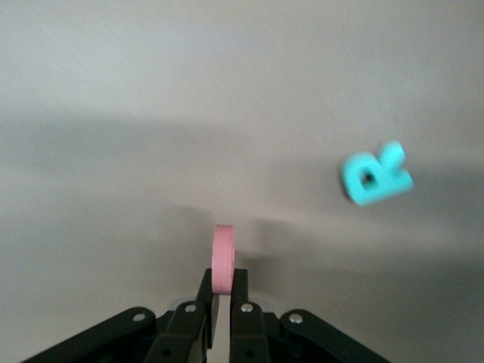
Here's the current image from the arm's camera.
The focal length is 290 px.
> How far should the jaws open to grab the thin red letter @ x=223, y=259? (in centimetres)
around 1.1 cm
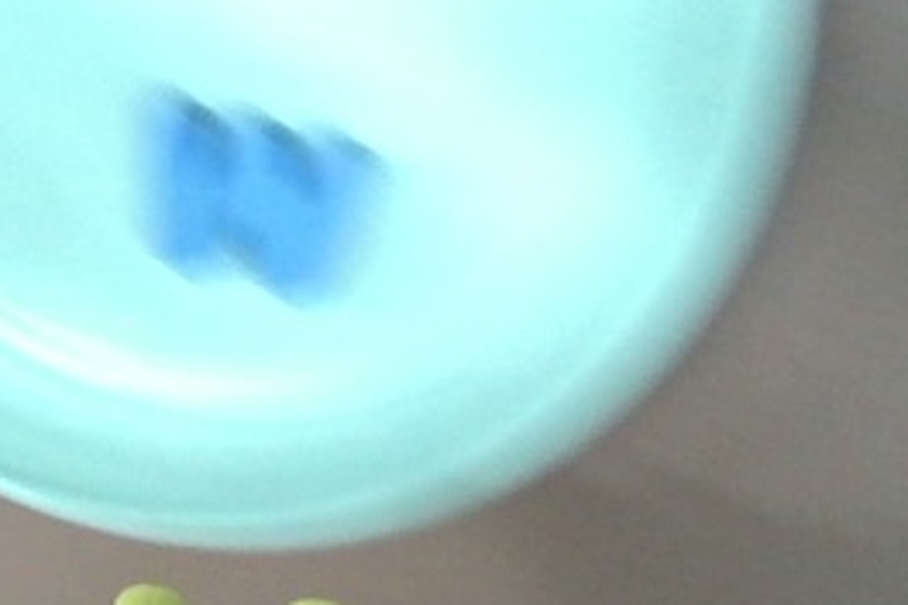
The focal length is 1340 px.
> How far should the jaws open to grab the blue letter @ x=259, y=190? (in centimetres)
around 2.9 cm
